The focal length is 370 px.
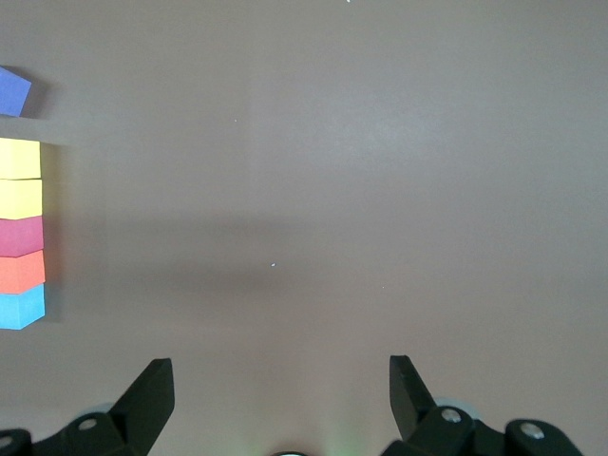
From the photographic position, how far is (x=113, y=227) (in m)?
0.627

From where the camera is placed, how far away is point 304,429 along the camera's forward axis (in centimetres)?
69.0

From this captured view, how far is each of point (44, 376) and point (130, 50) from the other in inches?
23.68

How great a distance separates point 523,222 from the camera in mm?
621

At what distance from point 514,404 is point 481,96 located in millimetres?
558

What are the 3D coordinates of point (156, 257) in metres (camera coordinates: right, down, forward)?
(-0.260, 0.049, 0.635)

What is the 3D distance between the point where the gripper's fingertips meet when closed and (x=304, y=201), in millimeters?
467

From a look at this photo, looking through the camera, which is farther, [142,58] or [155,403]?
[142,58]

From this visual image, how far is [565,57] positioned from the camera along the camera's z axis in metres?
0.576

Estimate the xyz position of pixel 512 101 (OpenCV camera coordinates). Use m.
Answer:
(0.333, -0.207, 0.588)

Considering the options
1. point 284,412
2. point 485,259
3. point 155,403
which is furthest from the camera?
point 284,412

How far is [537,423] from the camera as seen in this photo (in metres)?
0.098

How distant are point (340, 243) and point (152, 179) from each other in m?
0.334

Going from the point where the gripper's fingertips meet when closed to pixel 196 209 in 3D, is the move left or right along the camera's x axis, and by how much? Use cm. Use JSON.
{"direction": "left", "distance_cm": 17.5}

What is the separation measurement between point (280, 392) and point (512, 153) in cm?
58.2

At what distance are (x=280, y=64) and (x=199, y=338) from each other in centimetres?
49.0

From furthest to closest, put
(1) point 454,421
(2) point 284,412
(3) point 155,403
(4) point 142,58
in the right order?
(2) point 284,412 > (4) point 142,58 > (3) point 155,403 > (1) point 454,421

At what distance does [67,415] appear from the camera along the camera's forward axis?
688mm

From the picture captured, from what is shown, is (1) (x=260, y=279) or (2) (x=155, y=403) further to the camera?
(1) (x=260, y=279)

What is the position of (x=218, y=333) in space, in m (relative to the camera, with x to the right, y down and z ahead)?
(-0.158, 0.187, 0.659)

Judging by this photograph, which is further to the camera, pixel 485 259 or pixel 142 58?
pixel 485 259

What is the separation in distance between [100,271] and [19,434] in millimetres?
613

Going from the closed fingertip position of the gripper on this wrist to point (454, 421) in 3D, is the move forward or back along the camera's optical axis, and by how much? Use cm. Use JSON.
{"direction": "back", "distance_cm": 6.3}

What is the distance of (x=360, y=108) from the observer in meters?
0.592

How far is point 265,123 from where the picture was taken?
59.6 cm

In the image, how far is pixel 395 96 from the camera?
1.930ft

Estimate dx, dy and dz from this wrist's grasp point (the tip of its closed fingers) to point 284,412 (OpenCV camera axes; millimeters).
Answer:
(-30, 283, 521)
